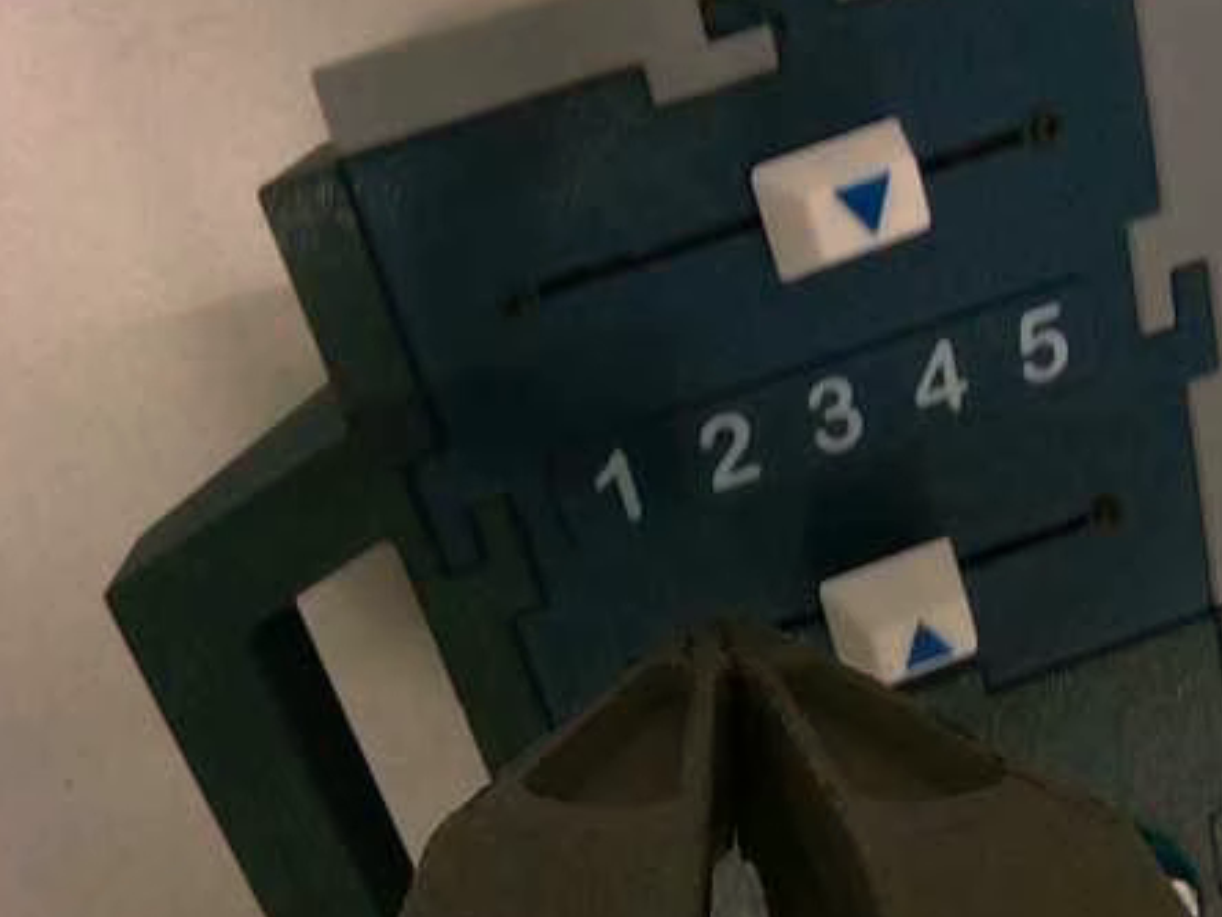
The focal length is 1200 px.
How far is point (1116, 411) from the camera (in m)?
0.166
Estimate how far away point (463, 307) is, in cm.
14.6
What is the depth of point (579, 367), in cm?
15.1
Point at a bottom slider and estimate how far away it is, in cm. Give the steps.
Position in the image: (898, 609)
Opposite edges: (880, 560), (920, 675)
Size in pixels = √((920 − 880)² + (675 − 560)²) = 122 px
Physical size ≈ 1.6 cm
Depth = focal length × physical size ÷ size in pixels = 1200 × 1.6 ÷ 122 = 15.7 cm
